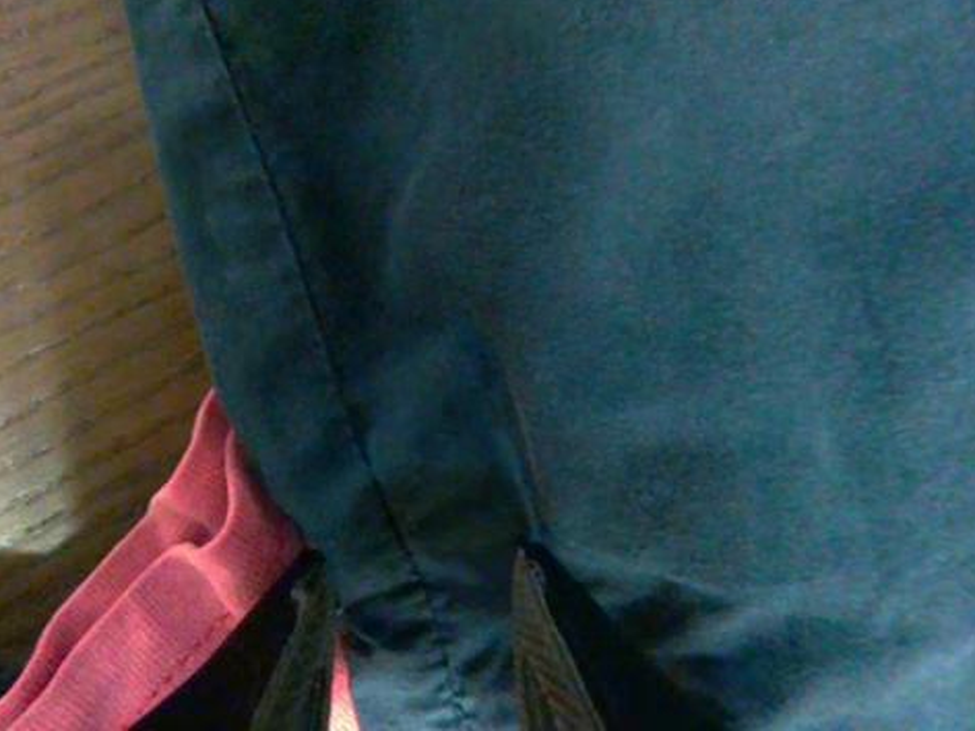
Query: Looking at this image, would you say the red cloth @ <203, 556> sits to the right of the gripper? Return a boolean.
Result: False
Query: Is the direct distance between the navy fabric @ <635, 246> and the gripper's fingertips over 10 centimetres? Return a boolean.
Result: False
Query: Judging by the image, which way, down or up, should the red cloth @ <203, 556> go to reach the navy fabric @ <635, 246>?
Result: up
